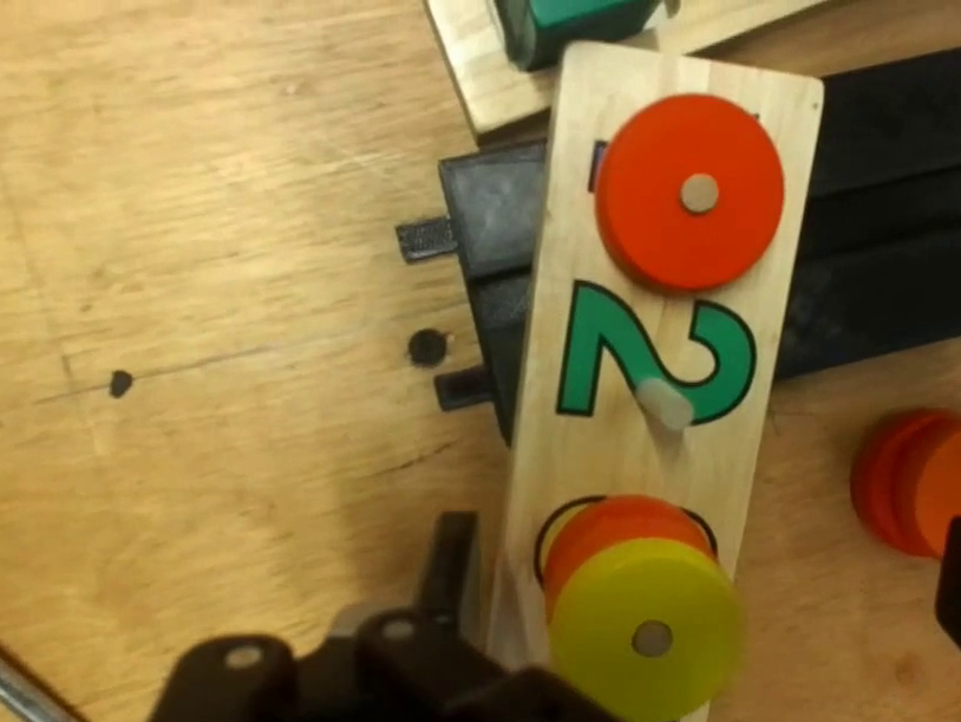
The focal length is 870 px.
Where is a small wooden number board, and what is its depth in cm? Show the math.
Position in the image: (623, 335)
Endpoints: (526, 348), (769, 390)
Span in the image = sqrt((769 - 526)^2 + (390 - 348)^2) = 247 px
Real span: about 5.3 cm
Depth = focal length * real span / span in the image = 870 * 5.3 / 247 = 18.7 cm
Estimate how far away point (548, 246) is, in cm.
17.3
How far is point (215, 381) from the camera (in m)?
0.200
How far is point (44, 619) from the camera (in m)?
0.205
